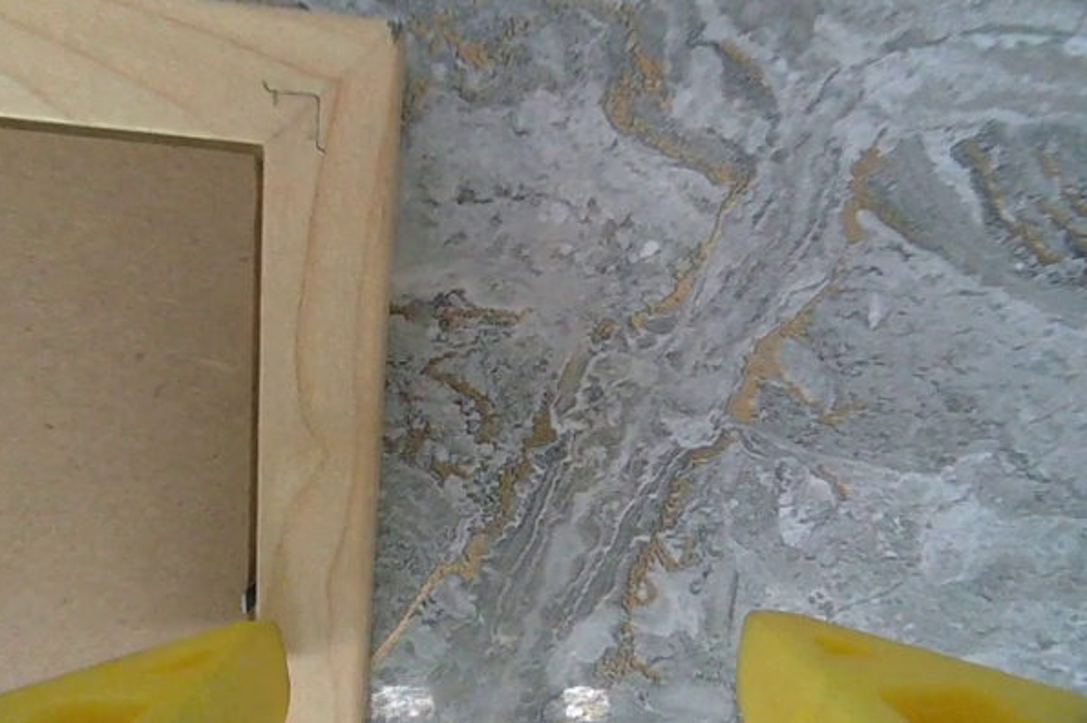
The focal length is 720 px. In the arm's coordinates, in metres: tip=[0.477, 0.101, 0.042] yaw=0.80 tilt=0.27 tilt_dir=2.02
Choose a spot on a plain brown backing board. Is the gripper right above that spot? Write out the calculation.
Plain brown backing board: at (86, 261)
Where the gripper would land: (498, 571)
Gap right in the picture ≈ -0.051 m
Gap up in the picture ≈ 0.051 m
Picture right, in the arm's axes = (cos(yaw), sin(yaw)) = (cos(0.80), sin(0.80)) = (0.697, 0.717)
Picture up, in the arm's axes = (-sin(yaw), cos(yaw)) = (-0.717, 0.697)
Move = gap right × picture right + gap up × picture up = -0.051 × (0.697, 0.717) + 0.051 × (-0.717, 0.697) = (-0.072, -0.001) m
Target = tip + move = (0.477, 0.101) + (-0.072, -0.001) = (0.405, 0.100) m
Distance to move = √((-0.072)² + (-0.001)²) = 0.072 m
Lined up (within 0.02 m)? 0.072 ≥ 0.02, so no
